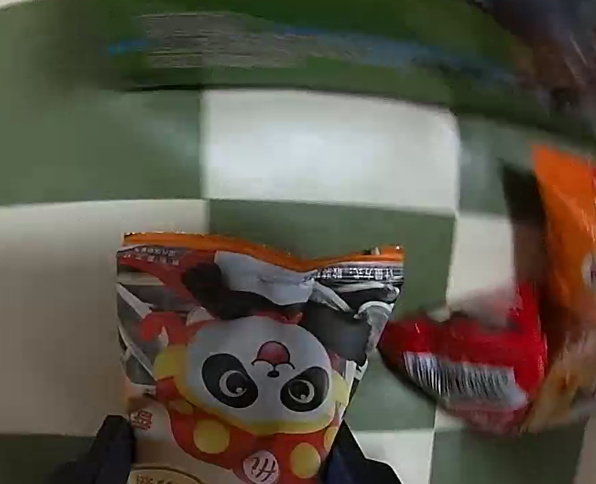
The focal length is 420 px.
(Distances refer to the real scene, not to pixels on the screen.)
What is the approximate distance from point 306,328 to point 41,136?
3.79 inches

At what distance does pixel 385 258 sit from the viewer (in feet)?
0.306

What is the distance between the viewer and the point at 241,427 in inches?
3.57

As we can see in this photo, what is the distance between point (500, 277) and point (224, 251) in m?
0.094

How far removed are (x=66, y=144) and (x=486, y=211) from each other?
13.3 cm

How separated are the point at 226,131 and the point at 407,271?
0.067 meters

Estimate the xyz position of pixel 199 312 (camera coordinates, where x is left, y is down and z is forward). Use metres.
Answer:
(0.022, 0.015, 0.089)

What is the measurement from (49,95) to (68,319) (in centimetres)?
7.1

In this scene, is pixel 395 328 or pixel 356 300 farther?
pixel 395 328

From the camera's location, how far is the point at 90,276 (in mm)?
107

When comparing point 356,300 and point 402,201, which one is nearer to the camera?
point 356,300

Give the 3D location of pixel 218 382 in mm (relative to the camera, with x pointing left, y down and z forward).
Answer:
(18, 32, 90)

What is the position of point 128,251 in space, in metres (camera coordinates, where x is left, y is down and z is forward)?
(0.037, 0.001, 0.088)

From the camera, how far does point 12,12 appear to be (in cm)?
11.1

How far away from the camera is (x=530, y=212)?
5.24 inches

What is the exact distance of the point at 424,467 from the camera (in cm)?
12.2

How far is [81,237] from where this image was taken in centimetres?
10.8

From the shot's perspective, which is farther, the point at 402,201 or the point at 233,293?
the point at 402,201

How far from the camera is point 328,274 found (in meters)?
0.091

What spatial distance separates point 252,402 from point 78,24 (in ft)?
0.426

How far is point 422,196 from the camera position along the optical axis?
12.7 cm
